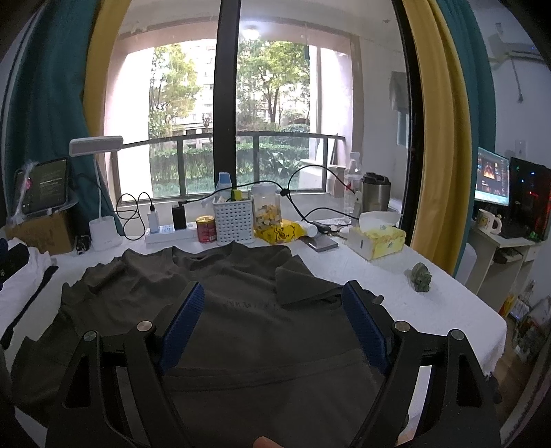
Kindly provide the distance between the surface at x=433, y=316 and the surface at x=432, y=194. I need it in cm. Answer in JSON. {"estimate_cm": 46.8}
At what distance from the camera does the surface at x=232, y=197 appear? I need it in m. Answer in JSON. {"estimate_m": 0.575}
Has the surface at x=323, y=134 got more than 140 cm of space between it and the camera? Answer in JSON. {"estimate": true}
